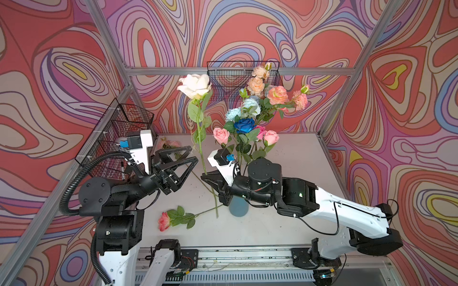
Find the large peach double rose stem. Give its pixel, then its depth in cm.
(278, 98), 67.1 cm
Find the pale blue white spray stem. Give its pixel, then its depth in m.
(249, 107), 0.636 m
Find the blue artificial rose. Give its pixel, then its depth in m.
(247, 130), 0.588 m
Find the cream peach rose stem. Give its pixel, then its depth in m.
(256, 84), 0.723 m
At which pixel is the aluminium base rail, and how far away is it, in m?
(218, 266), 0.733 m
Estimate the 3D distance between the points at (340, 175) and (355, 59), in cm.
64.9
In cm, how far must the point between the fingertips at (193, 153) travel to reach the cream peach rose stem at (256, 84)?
44.9
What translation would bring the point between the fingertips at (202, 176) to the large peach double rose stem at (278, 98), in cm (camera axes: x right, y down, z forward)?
26.4, -27.4, 16.4
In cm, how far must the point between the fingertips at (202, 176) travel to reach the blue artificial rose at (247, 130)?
21.4
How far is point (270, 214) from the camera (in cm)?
87.2
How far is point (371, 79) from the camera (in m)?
0.852
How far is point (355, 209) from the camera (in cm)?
39.8
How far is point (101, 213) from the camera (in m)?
0.302
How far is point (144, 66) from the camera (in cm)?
91.4
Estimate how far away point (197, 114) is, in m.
0.434
